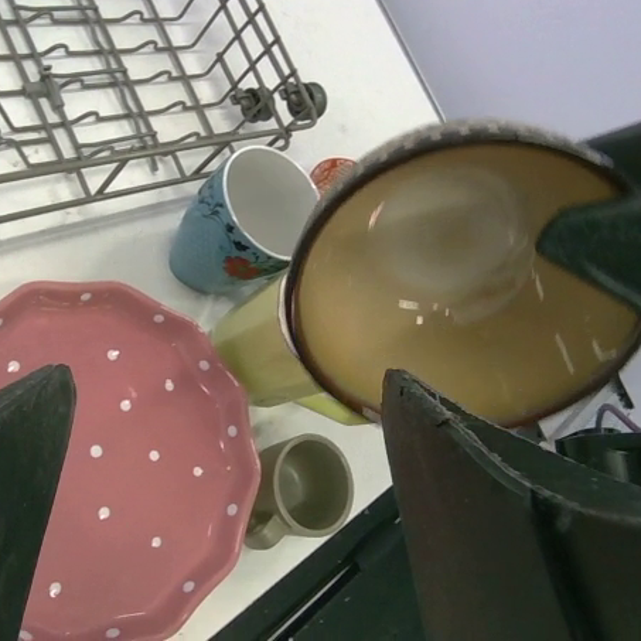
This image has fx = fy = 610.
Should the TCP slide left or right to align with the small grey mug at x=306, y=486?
Right.
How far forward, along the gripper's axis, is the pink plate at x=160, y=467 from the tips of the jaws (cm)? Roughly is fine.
Roughly 7cm.
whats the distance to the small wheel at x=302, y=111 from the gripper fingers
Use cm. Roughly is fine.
Roughly 37cm.
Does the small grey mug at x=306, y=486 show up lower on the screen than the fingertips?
Yes.
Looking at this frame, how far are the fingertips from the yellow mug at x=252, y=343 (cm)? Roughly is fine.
Roughly 23cm.
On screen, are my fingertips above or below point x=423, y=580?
Above.
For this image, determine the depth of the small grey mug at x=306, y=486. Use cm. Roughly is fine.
Roughly 44cm.
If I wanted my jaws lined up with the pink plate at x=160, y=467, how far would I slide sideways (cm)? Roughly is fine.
Left by 5cm.
